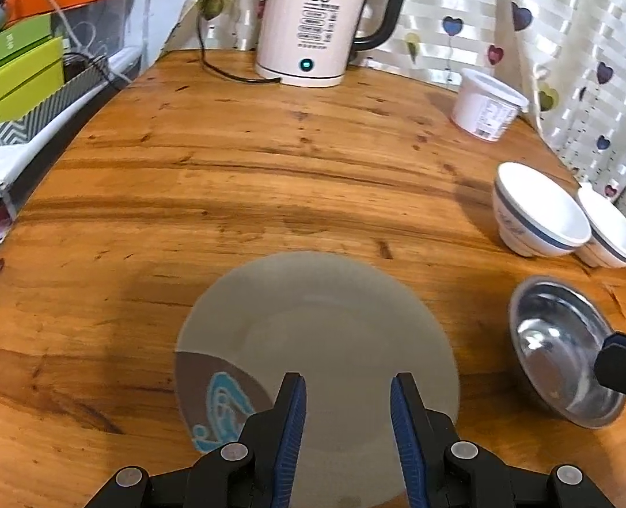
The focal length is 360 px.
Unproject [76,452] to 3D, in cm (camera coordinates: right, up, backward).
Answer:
(-13.8, -10.5, -14.3)

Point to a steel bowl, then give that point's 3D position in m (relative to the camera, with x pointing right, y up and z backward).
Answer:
[561,351], at (0.208, -0.077, -0.235)

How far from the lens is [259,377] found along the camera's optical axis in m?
0.181

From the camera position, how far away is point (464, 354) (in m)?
0.227

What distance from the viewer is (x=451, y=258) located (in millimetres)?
291

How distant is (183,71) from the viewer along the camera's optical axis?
491 mm

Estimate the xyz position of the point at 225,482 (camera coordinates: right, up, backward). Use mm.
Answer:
(-20, -49, -64)

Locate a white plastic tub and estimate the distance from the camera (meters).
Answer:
(486,103), 0.445 meters

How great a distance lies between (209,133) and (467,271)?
0.977ft

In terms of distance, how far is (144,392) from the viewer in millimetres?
176

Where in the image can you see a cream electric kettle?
[313, 33]

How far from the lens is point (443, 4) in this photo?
55.3cm

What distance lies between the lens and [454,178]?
1.268 feet

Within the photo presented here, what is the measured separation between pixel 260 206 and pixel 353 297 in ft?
0.411

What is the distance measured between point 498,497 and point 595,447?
0.801 ft

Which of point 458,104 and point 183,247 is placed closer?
point 183,247

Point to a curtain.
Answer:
(606, 22)

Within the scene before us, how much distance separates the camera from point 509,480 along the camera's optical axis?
5.7 cm

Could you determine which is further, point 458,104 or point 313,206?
point 458,104

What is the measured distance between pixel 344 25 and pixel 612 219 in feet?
1.491

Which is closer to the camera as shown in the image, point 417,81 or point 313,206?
point 313,206
